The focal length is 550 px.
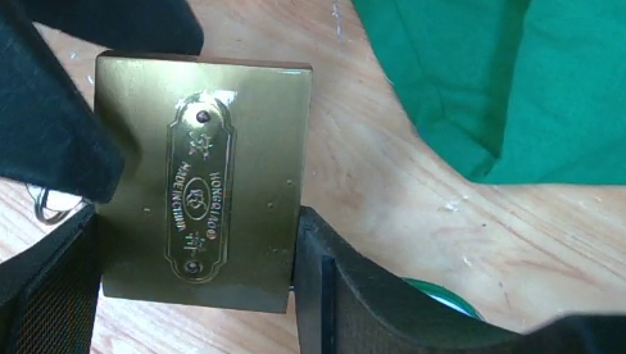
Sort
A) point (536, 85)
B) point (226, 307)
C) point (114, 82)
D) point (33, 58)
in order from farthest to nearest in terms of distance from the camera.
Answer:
1. point (536, 85)
2. point (226, 307)
3. point (114, 82)
4. point (33, 58)

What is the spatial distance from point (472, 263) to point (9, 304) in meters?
0.169

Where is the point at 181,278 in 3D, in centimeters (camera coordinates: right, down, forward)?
(-3.4, 2.6, 13.8)

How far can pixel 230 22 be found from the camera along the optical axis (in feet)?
0.728

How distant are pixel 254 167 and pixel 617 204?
5.76 inches

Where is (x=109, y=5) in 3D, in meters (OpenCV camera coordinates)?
(-0.053, -0.045, 0.136)

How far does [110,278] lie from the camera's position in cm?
13.6

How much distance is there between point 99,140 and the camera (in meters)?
0.104

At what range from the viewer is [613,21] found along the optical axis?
0.619 ft

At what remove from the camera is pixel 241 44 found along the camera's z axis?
221 millimetres

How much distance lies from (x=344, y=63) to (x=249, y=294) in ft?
0.364

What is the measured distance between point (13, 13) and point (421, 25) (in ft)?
0.534

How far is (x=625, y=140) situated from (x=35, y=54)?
0.606 feet

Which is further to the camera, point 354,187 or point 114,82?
point 354,187

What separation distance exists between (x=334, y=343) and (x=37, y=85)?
0.069m

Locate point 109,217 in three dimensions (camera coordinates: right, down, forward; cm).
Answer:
(-5.0, 1.0, 13.0)

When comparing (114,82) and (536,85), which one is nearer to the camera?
(114,82)

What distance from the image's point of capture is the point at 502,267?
0.211 metres

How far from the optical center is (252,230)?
13.4 centimetres

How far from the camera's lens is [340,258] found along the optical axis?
0.350ft

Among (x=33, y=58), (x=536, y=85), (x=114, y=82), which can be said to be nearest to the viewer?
(x=33, y=58)

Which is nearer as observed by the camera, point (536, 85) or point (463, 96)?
point (536, 85)

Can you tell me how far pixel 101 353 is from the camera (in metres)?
0.210
